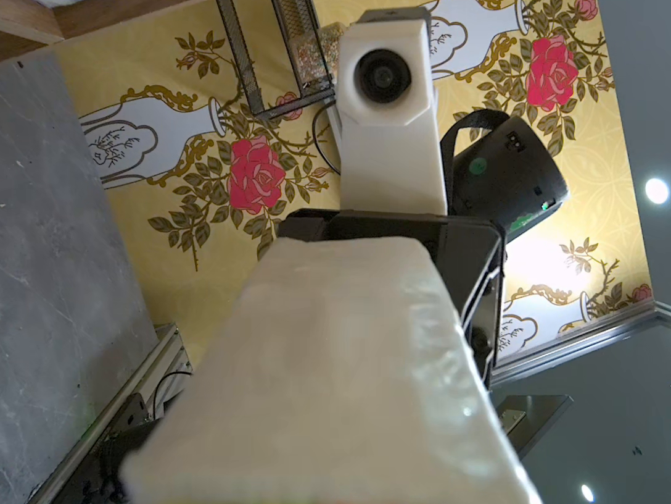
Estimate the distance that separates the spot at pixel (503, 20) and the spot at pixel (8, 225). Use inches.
32
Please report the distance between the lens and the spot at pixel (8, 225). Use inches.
17
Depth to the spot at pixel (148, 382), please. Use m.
0.60
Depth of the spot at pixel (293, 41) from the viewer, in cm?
59
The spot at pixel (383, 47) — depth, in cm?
15
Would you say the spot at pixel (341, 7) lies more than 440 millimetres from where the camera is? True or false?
true
